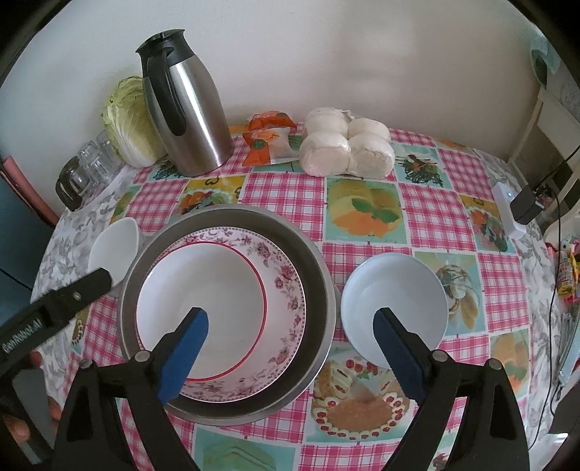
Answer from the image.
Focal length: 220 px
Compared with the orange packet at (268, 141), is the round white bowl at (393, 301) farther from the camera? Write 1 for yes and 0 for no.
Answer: 0
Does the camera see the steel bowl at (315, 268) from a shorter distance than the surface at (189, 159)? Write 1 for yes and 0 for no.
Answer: 1
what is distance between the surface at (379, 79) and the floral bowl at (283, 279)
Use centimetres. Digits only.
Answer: 45.0
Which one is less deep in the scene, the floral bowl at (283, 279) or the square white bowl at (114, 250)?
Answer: floral bowl
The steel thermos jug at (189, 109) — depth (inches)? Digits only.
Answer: 10.4
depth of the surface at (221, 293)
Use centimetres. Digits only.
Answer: 22.9
